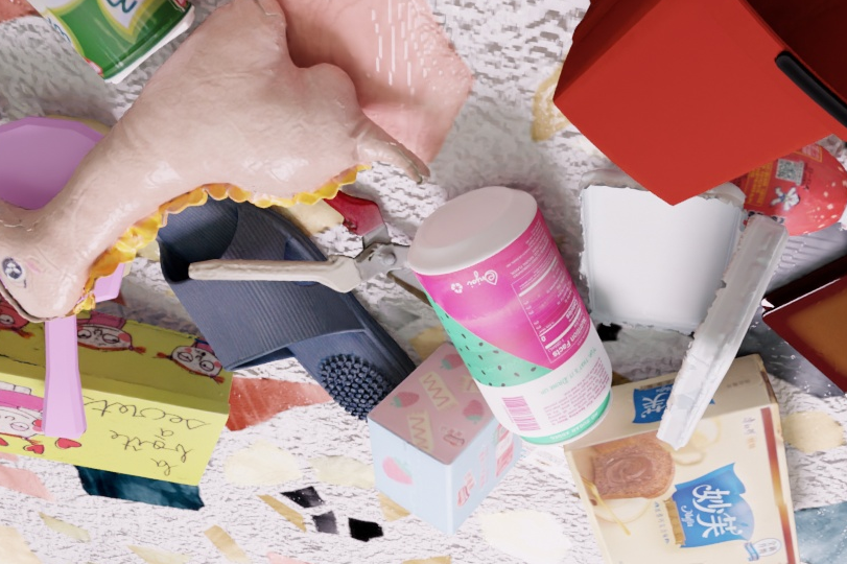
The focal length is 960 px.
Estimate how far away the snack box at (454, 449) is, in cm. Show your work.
Opposite edges: (378, 490), (481, 393)
Physical span across the line of sight ≈ 10.7 cm
Span in the image = √((481 − 378)² + (490 − 393)²) = 141 px
Distance from the camera = focal length × physical span / span in the image = 960 × 10.7 / 141 = 72.9 cm
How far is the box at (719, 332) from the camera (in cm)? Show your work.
Opposite edges: (682, 203), (680, 448)
Physical span across the line of sight ≈ 14.6 cm
Span in the image = √((682 − 680)² + (448 − 203)²) = 245 px
Distance from the camera = focal length × physical span / span in the image = 960 × 14.6 / 245 = 57.2 cm
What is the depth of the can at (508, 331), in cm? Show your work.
Opposite edges: (454, 198), (574, 440)
Physical span across the line of sight ≈ 17.7 cm
Span in the image = √((574 − 454)² + (440 − 198)²) = 270 px
Distance from the camera = focal length × physical span / span in the image = 960 × 17.7 / 270 = 62.9 cm
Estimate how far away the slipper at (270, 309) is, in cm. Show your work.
Opposite edges: (188, 207), (362, 419)
Physical span across the line of sight ≈ 20.1 cm
Span in the image = √((362 − 188)² + (419 − 207)²) = 274 px
Distance from the camera = focal length × physical span / span in the image = 960 × 20.1 / 274 = 70.4 cm
